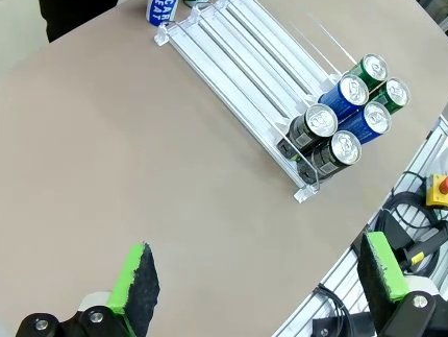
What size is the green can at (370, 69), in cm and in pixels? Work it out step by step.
Physical size ≈ 4.9 cm
Opposite edges: (361, 60), (383, 82)
Apparent size = √((383 − 361)² + (82 − 60)²) = 31 px
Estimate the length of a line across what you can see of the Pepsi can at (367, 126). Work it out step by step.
Physical size ≈ 4.8 cm
Opposite edges: (357, 112), (376, 137)
Apparent size = √((376 − 357)² + (137 − 112)²) = 31 px
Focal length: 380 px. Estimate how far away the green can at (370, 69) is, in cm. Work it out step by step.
Distance from the camera = focal length × physical size ÷ apparent size = 380 × 4.9 ÷ 31 = 60.1 cm
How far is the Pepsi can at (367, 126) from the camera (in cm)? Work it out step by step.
Distance from the camera = focal length × physical size ÷ apparent size = 380 × 4.8 ÷ 31 = 58.8 cm
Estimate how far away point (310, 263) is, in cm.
58.7
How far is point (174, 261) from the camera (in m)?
0.53
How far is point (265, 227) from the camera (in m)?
0.59
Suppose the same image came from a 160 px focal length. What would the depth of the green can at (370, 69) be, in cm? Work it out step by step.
Distance from the camera = focal length × physical size ÷ apparent size = 160 × 4.9 ÷ 31 = 25.3 cm
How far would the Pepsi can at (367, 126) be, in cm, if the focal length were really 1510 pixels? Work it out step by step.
Distance from the camera = focal length × physical size ÷ apparent size = 1510 × 4.8 ÷ 31 = 233.8 cm
